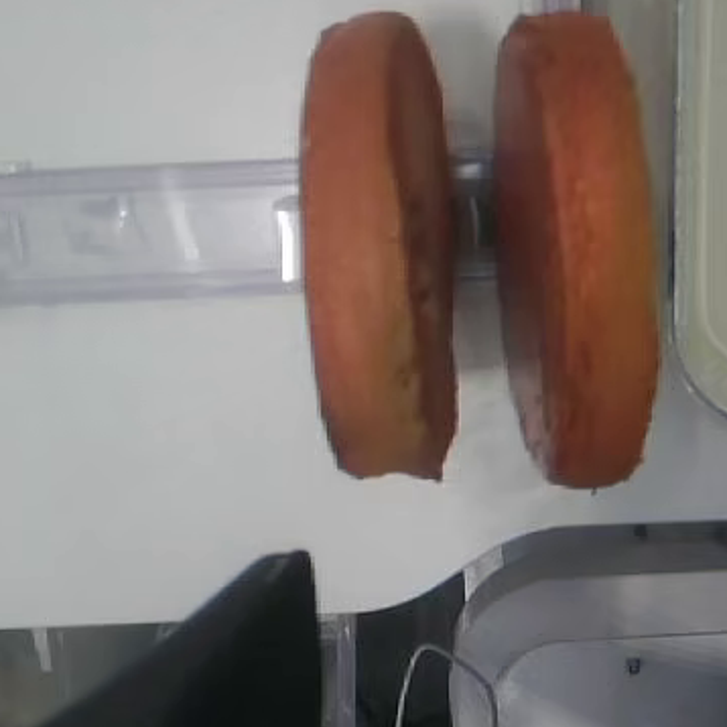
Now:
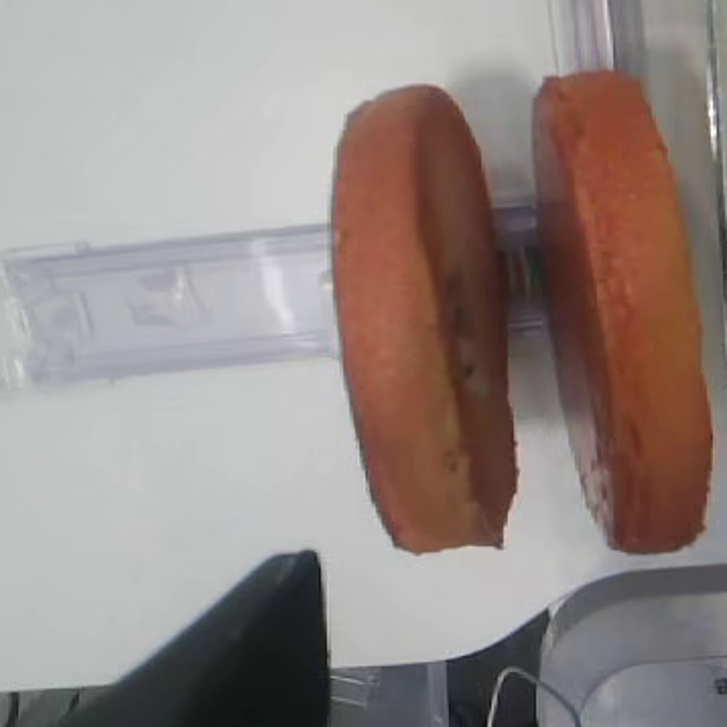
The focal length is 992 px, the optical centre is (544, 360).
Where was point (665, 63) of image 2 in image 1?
[626, 18]
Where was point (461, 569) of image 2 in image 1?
[394, 517]
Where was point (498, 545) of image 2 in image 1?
[437, 478]
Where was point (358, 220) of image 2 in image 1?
[326, 129]
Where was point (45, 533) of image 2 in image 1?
out of view
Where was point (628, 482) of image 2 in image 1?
[575, 407]
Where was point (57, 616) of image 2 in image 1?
out of view
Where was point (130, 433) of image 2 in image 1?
[60, 363]
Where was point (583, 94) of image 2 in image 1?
[557, 27]
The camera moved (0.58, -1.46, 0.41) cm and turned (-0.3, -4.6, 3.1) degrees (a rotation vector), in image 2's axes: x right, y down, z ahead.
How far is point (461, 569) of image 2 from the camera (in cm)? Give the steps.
Match in image 1: (394, 517)
Lens distortion: small
Without the rotation = (394, 517) rotated by (0.3, 4.6, -3.1) degrees = (483, 516)
Disparity in y = 516 - 569 = -53 px
Pixels from centre = 516 - 360 = 156 px
Depth = (focal length · move down - pixels from centre · move ahead) / disparity = (992 · (-1.46) - 156 · 0.41) / (-53) = (-1448.32 - 63.96) / (-53) = -1512.28 / (-53) = 28.5 cm
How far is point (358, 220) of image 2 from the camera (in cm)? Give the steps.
Match in image 1: (326, 129)
Lens distortion: small
Without the rotation = (326, 129) rotated by (0.3, 4.6, -3.1) degrees = (396, 137)
Disparity in y = 137 - 220 = -83 px
Pixels from centre = 137 - 360 = -223 px
Depth = (focal length · move down - pixels from centre · move ahead) / disparity = (992 · (-1.46) - (-223) · 0.41) / (-83) = (-1448.32 - (-91.43)) / (-83) = -1356.89 / (-83) = 16.3 cm
